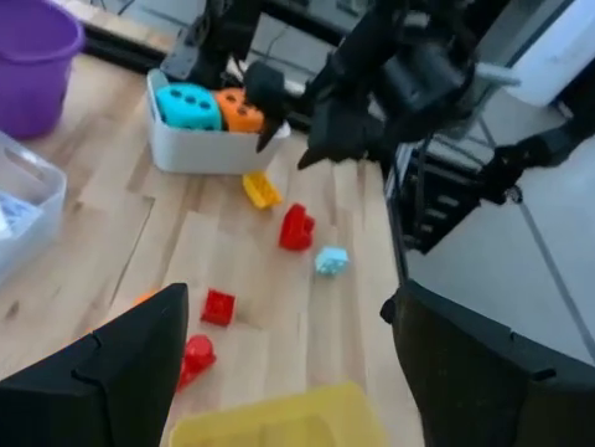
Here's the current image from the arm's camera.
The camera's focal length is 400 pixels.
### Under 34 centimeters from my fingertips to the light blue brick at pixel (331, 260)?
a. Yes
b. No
b

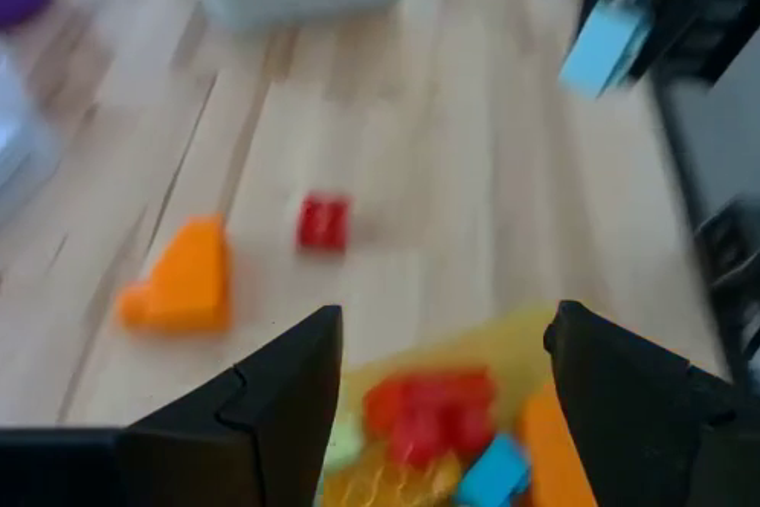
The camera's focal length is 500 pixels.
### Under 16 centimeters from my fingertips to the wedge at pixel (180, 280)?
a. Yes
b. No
b

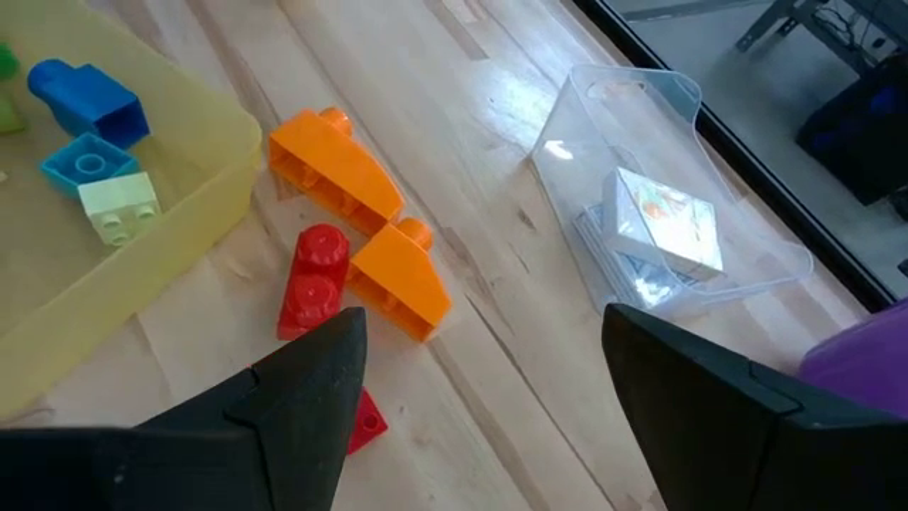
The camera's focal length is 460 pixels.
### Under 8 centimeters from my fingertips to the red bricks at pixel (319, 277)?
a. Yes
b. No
b

